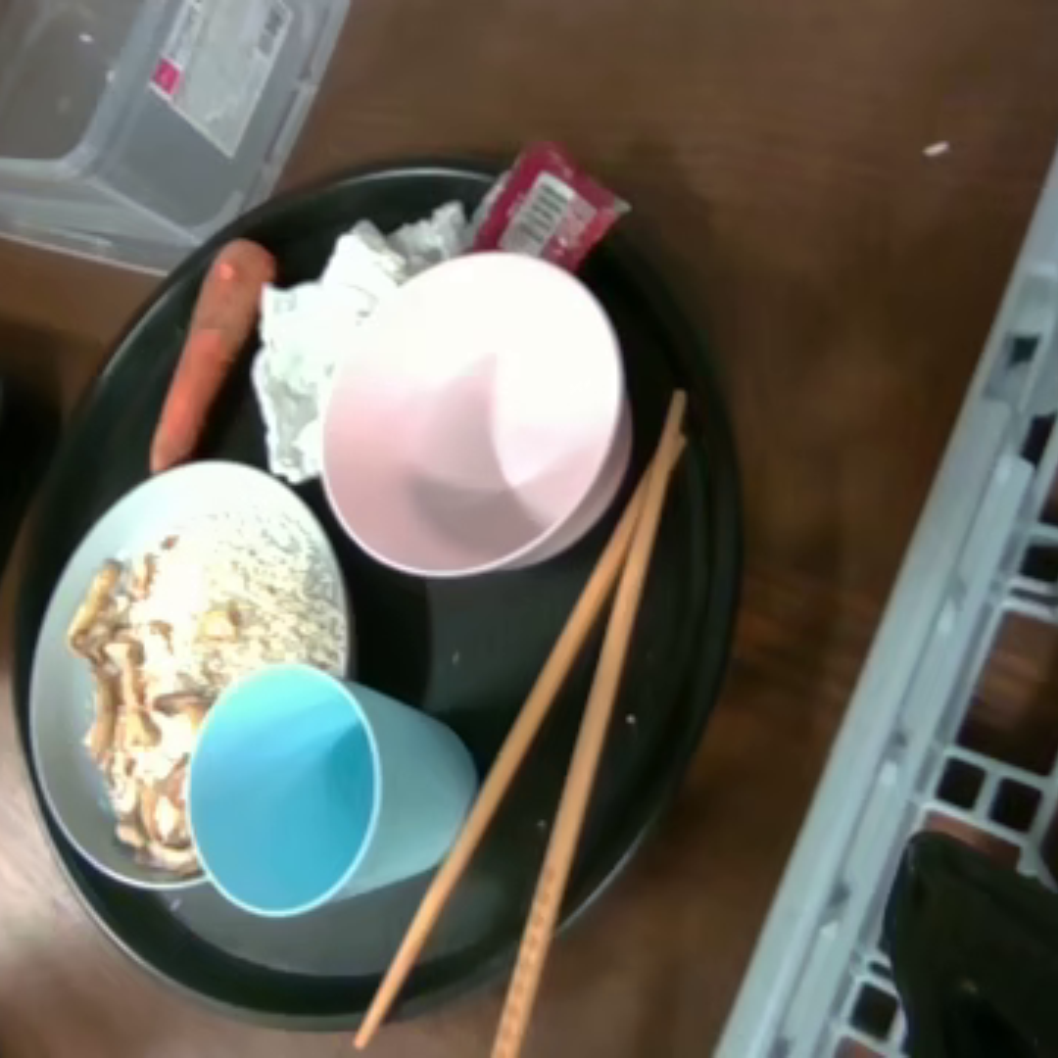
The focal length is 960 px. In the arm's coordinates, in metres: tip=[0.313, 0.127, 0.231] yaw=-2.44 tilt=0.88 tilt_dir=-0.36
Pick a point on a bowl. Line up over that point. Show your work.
Bowl: at (474, 412)
Where the gripper would land: (811, 847)
Offset right in the picture: about -0.110 m
Offset up in the picture: about 0.165 m
Picture right, in the arm's axes = (cos(yaw), sin(yaw)) = (cos(-2.44), sin(-2.44)) = (-0.764, -0.645)
Picture up, in the arm's axes = (-sin(yaw), cos(yaw)) = (0.645, -0.764)
Move = offset right * picture right + offset up * picture up = -0.110 * (-0.764, -0.645) + 0.165 * (0.645, -0.764) = (0.190, -0.055) m
Target = tip + move = (0.313, 0.127) + (0.190, -0.055) = (0.503, 0.072) m
Distance to move = sqrt(0.190^2 + (-0.055)^2) = 0.198 m
Already lined up (within 0.02 m)? 0.198 >= 0.02, so no
